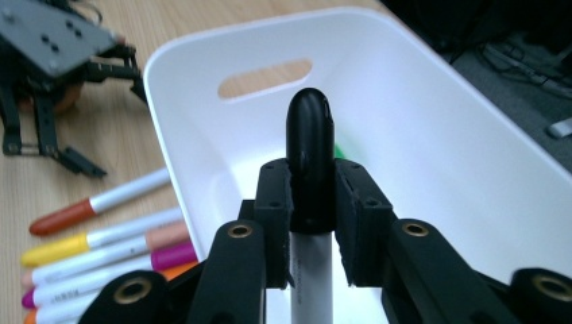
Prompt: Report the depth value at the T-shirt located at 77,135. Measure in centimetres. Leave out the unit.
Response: T-shirt not visible.

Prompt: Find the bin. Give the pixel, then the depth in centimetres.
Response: 437,142, 22 cm

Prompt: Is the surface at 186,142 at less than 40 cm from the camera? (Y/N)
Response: Y.

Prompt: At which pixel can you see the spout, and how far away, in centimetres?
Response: Not in this picture.

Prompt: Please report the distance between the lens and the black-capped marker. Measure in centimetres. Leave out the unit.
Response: 10

